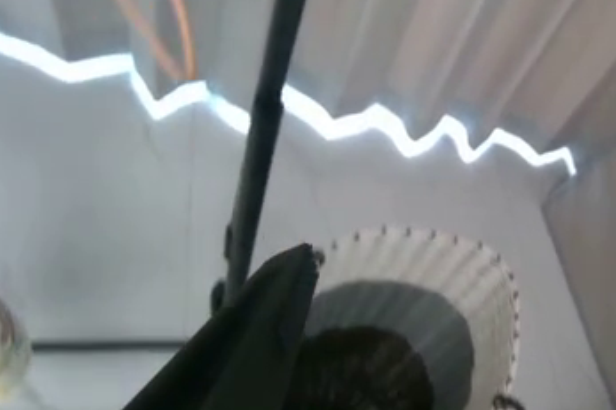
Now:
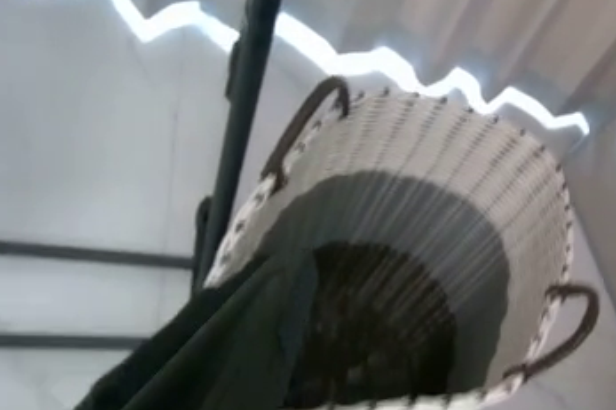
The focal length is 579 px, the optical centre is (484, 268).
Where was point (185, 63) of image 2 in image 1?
[196, 142]
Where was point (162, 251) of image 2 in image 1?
[184, 337]
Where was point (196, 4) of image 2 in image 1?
[203, 84]
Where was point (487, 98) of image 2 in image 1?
[473, 145]
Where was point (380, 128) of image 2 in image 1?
[361, 254]
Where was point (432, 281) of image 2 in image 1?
[414, 353]
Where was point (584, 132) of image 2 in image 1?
[570, 168]
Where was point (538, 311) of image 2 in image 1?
out of view
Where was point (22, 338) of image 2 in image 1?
out of view
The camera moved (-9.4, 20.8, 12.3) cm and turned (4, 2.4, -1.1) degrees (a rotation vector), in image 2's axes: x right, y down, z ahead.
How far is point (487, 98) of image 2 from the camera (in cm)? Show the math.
Match in image 1: (473, 145)
Lens distortion: small
Corrected for the turn = (473, 145) rotated by (-4, -2.4, 1.1) degrees = (451, 186)
Shift in y = 186 − 98 = 88 px
Pixels from centre = 186 − 268 = -82 px
Depth = (focal length × move down − pixels from centre × move ahead) ÷ shift = (579 × 20.8 − (-82) × 12.3) ÷ 88 = (12043.2 − (-1008.6)) ÷ 88 = 13051.8 ÷ 88 = 148.3 cm
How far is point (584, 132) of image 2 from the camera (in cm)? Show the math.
Match in image 1: (570, 168)
Lens distortion: small
Corrected for the turn = (570, 168) rotated by (-4, -2.4, 1.1) degrees = (546, 211)
Shift in y = 211 − 132 = 79 px
Pixels from centre = 211 − 268 = -57 px
Depth = (focal length × move down − pixels from centre × move ahead) ÷ shift = (579 × 20.8 − (-57) × 12.3) ÷ 79 = (12043.2 − (-701.1)) ÷ 79 = 12744.3 ÷ 79 = 161.3 cm
